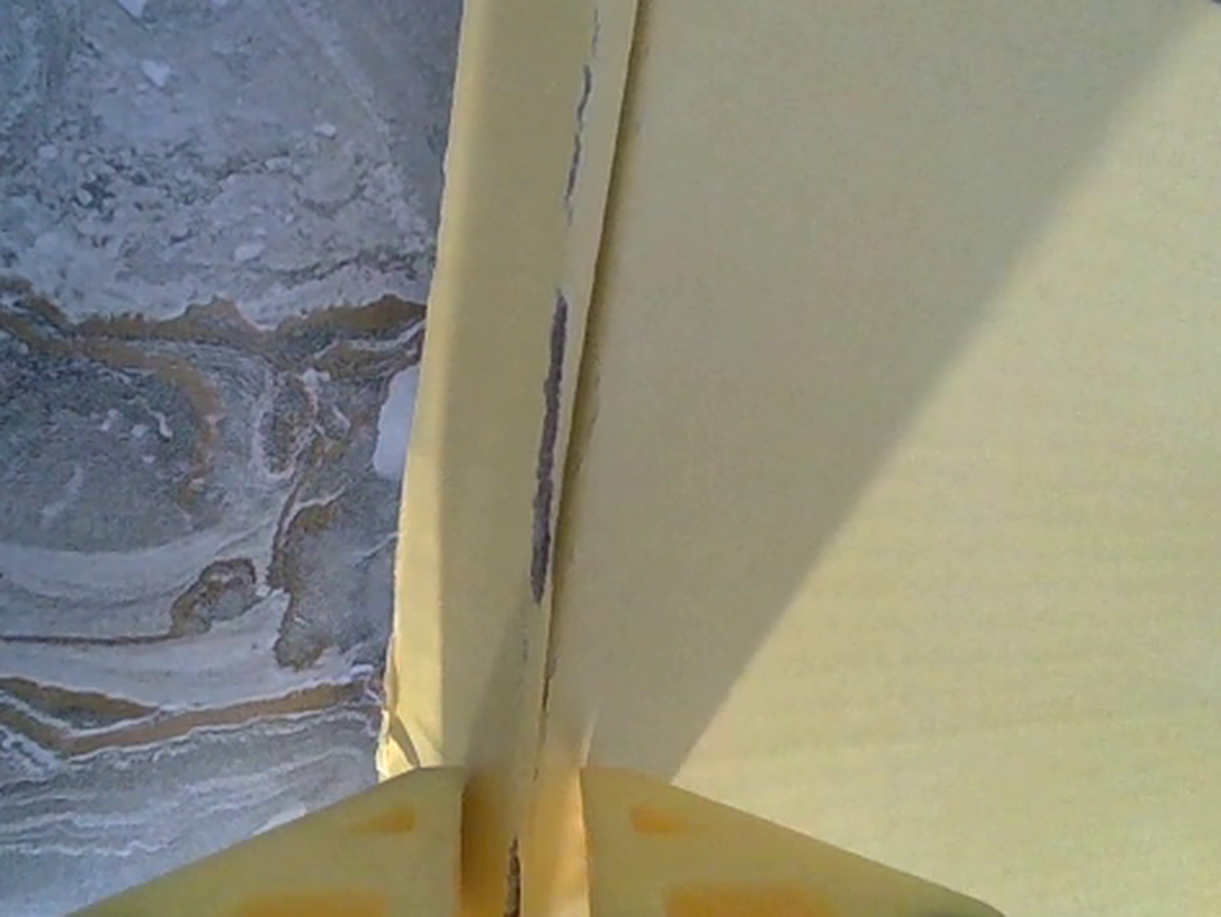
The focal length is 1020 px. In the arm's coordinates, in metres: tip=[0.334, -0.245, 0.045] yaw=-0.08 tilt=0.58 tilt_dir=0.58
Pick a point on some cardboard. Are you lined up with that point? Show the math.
Cardboard: pixel (933, 441)
Going straight down, the gripper lands at: (516, 824)
Error right in the picture ≈ 0.045 m
Error up in the picture ≈ 0.034 m
Picture right, in the arm's axes = (cos(yaw), sin(yaw)) = (cos(-0.08), sin(-0.08)) = (0.997, -0.080)
Picture up, in the arm's axes = (-sin(yaw), cos(yaw)) = (0.080, 0.997)
Move = error right × picture right + error up × picture up = 0.045 × (0.997, -0.080) + 0.034 × (0.080, 0.997) = (0.048, 0.030) m
Target = tip + move = (0.334, -0.245) + (0.048, 0.030) = (0.382, -0.215) m
Distance to move = √(0.048² + 0.030²) = 0.057 m
Lined up (within 0.02 m)? 0.057 ≥ 0.02, so no
